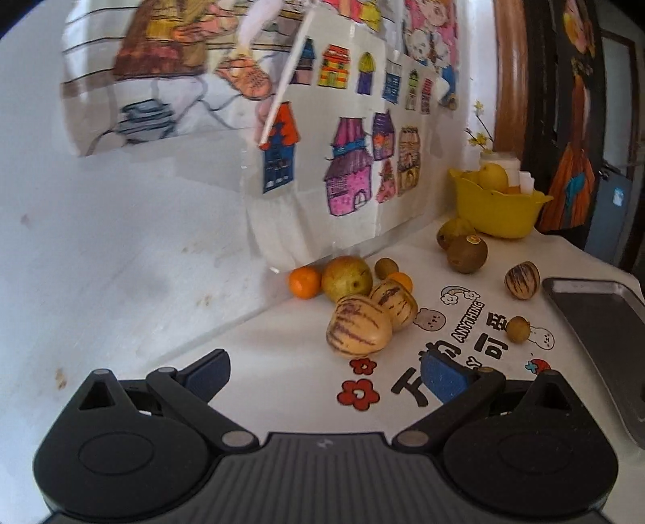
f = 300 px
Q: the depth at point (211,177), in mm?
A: 209 mm
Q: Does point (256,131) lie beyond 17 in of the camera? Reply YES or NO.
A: NO
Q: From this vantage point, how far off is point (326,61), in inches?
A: 9 in
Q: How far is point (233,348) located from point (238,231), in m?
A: 0.10 m
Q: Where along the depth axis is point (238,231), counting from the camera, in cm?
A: 25 cm
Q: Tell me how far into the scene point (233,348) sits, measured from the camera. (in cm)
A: 24 cm
